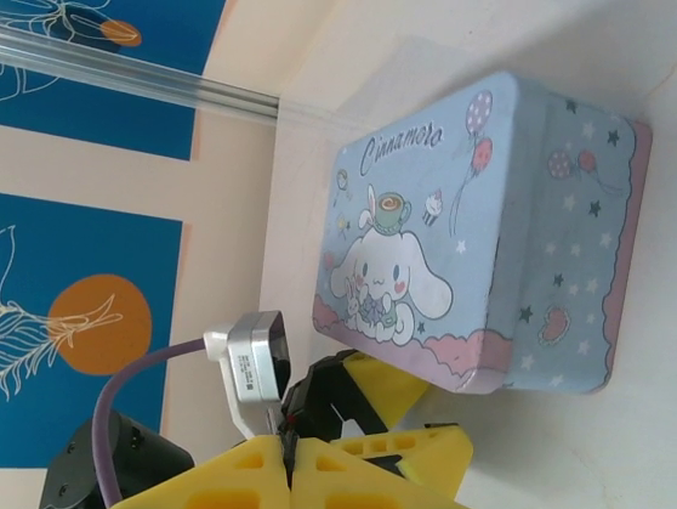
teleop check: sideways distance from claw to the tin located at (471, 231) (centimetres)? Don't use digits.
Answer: Right seven centimetres
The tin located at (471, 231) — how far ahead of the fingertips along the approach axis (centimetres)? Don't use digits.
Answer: Eleven centimetres
